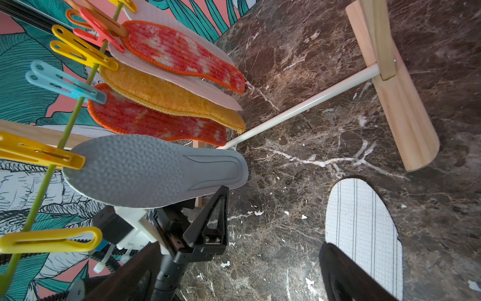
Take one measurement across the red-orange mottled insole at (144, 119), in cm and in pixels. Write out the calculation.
Physical size: about 21.1 cm
Edge pixels: (88, 100), (220, 145)
Size in the image = sqrt((220 - 88)^2 + (145 - 100)^2) = 139 px
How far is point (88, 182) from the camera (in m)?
0.160
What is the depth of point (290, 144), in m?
0.287
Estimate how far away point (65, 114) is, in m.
0.568
